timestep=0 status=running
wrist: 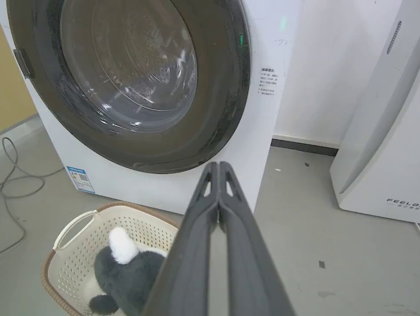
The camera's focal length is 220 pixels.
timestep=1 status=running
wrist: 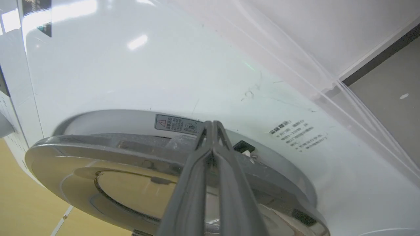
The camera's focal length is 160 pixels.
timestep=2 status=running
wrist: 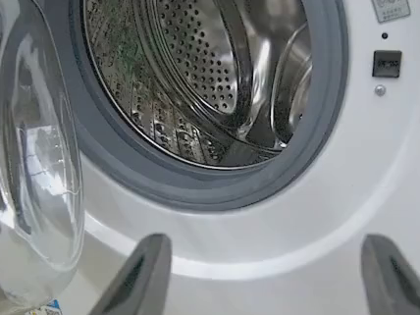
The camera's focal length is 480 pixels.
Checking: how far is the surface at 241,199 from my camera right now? 19.8 inches
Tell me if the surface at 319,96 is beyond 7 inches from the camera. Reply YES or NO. YES
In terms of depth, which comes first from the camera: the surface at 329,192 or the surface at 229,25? The surface at 329,192
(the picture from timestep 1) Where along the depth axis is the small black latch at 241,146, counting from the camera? 6.2 inches
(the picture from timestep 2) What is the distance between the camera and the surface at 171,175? 22.6 inches
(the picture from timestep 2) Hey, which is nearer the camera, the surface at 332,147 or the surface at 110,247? The surface at 332,147
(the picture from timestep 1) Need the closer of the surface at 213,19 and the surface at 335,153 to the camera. The surface at 213,19
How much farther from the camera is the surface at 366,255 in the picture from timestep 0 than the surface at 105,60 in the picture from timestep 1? 19.1 inches
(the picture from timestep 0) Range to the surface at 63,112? 19.6 inches
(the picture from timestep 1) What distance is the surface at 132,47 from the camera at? 4.4 inches
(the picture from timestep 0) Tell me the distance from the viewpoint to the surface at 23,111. 40.5 inches
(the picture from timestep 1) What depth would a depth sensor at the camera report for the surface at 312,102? 4.6 inches
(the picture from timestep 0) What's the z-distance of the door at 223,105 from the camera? 14.8 inches
